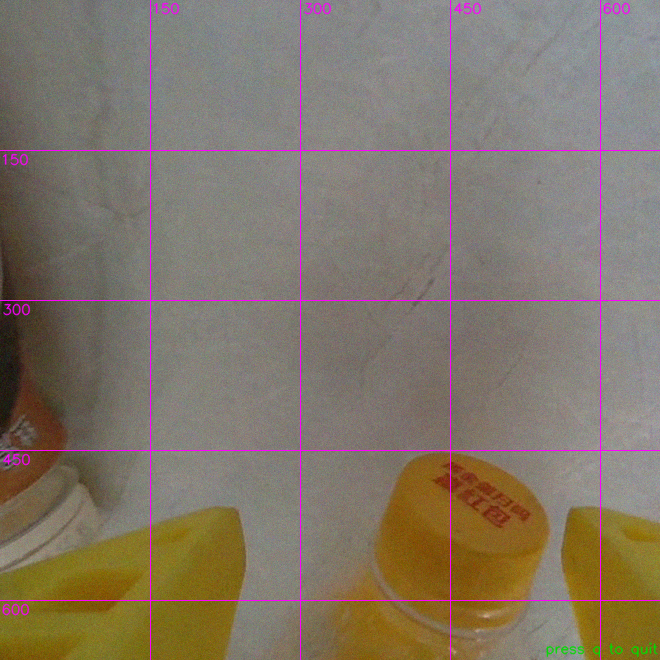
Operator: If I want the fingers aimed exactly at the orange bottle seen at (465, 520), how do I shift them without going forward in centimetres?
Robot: Right 1.1cm, then up 0.2cm.
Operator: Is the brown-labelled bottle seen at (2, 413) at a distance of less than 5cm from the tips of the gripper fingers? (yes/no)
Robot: No.
